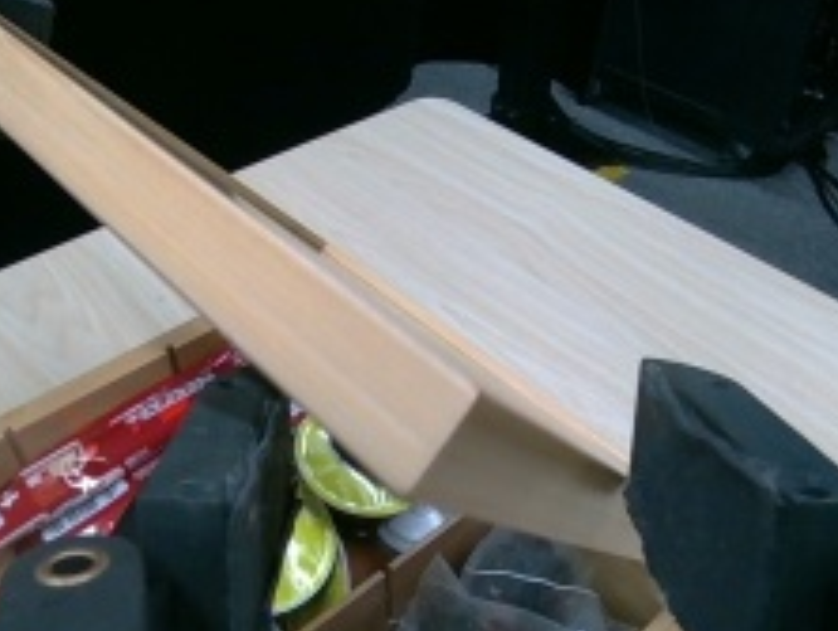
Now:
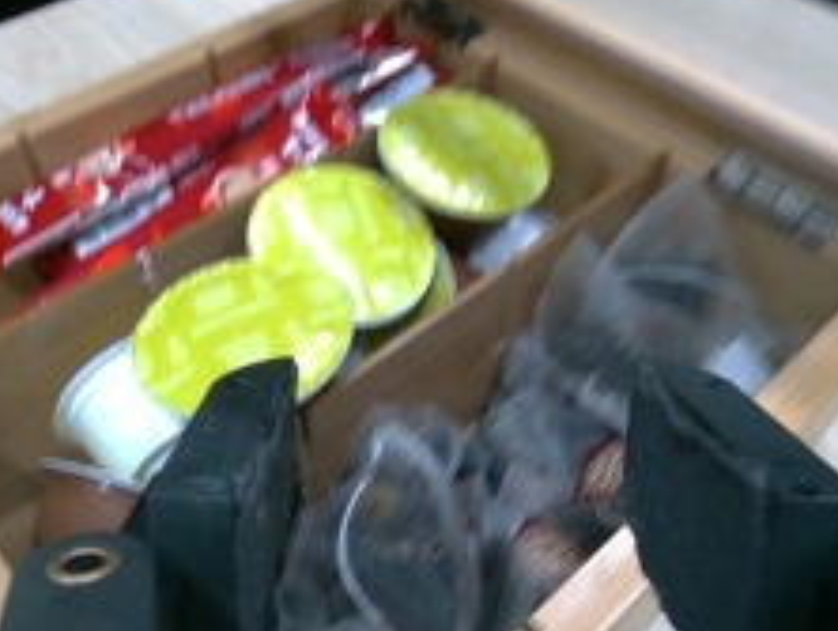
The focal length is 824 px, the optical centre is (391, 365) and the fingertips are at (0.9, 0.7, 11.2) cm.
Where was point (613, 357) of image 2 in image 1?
out of view
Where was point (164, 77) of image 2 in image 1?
[125, 375]
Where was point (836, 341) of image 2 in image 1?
out of view
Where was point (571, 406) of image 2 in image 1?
out of view
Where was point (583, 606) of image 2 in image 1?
out of view
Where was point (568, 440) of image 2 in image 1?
out of view
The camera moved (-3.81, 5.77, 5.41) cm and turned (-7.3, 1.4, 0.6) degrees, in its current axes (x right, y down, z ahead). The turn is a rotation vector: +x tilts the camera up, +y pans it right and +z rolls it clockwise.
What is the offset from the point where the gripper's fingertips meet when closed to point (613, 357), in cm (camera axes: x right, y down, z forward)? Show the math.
In image 1: out of view, so can't triangulate
Depth by eye: about 20.7 cm
Right of the camera = (x - centre x) * depth / focal length = (613 - 391) * 20.7 / 824 = 5.6 cm
Down from the camera = (y - centre y) * depth / focal length = (357 - 365) * 20.7 / 824 = -0.2 cm
From the fingertips = (right, down, depth) - fingertips = (5.6, -0.2, 20.7) - (0.9, 0.7, 11.2) = (4.7, -0.9, 9.5) cm
Is that point where the fingertips would close? no
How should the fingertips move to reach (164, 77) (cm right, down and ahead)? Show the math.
In image 1: (125, 375)
Lens distortion: small
Without the rotation = (125, 375) rotated by (7.3, -1.4, -0.6) degrees = (100, 272)
Parallax in y = 272 - 77 = 195 px
Pixels from centre = 272 - 365 = -93 px
Depth = (focal length * move down - pixels from centre * move ahead) / parallax = (824 * 5.77 - (-93) * 5.41) / 195 = (4754.48 - (-503.13)) / 195 = 5257.61 / 195 = 27.0 cm
Right of the camera = (x - centre x) * depth / focal length = (164 - 391) * 27.0 / 824 = -7.4 cm
Down from the camera = (y - centre y) * depth / focal length = (77 - 365) * 27.0 / 824 = -9.4 cm
From the fingertips = (right, down, depth) - fingertips = (-7.4, -9.4, 27.0) - (0.9, 0.7, 11.2) = (-8.3, -10.1, 15.8) cm
Is that point where the fingertips would close? no
